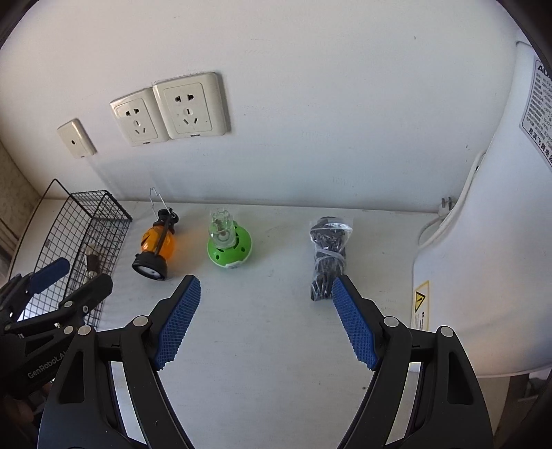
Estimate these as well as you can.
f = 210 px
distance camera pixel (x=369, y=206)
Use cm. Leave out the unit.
32.7
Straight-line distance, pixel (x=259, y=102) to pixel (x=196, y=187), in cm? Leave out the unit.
18.9
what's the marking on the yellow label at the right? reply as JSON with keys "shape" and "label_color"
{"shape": "warning triangle", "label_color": "yellow"}
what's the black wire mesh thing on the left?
It's a black wire basket.
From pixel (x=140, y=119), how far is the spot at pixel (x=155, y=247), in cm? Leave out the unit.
17.9
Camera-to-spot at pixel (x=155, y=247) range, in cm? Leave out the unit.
26.9
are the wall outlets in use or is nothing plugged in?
Nothing is plugged into the wall outlets.
